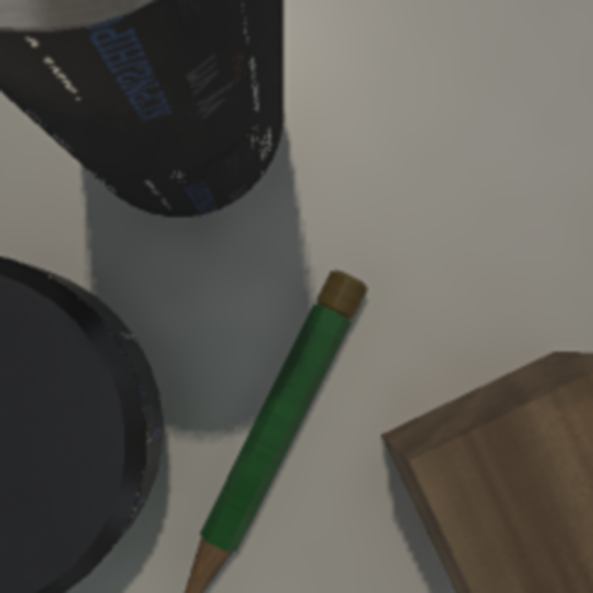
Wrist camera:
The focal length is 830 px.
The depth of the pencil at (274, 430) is 0.207 m.
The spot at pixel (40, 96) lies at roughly 0.116 m from the camera.
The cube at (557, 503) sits 0.166 m from the camera.
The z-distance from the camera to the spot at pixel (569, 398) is 0.168 m.
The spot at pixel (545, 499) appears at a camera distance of 0.166 m.
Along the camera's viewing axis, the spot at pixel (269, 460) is 0.206 m out.
